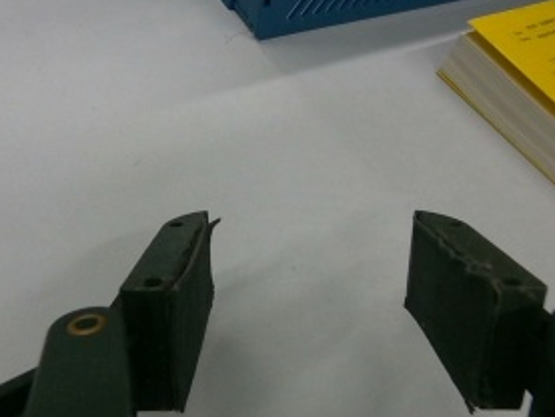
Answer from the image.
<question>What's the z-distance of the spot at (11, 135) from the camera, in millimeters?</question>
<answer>Its depth is about 135 millimeters.</answer>
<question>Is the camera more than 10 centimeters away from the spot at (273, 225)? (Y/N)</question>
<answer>Y</answer>
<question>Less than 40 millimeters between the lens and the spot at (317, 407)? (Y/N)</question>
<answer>N</answer>
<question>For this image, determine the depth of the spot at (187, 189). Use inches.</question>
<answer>5 inches.</answer>
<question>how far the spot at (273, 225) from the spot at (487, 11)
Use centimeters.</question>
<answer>Around 18 centimeters, point to point.</answer>
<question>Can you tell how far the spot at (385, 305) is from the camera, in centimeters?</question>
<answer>Roughly 12 centimeters.</answer>
